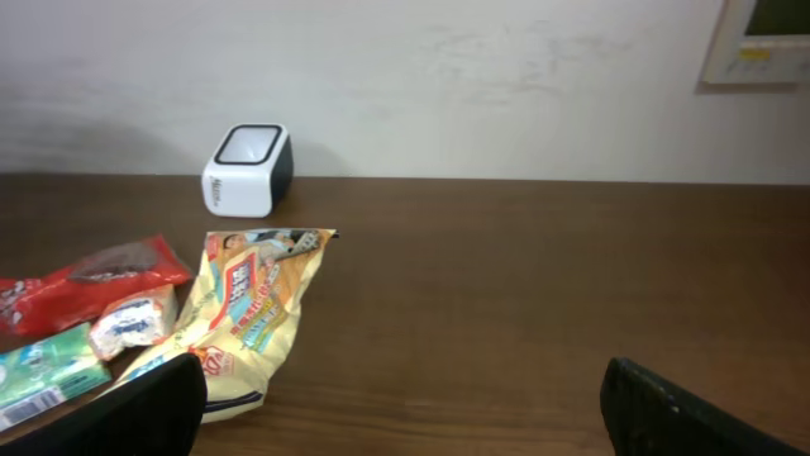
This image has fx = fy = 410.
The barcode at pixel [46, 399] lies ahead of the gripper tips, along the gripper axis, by 12.9 cm.
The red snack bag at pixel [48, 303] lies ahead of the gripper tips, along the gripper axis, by 20.2 cm.
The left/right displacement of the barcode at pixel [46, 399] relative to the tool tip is 24.2 cm left.
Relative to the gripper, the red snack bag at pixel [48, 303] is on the left.
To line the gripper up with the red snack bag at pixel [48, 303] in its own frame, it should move 29.0 cm left and 12.4 cm down.
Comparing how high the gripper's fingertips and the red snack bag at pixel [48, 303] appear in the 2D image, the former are lower.
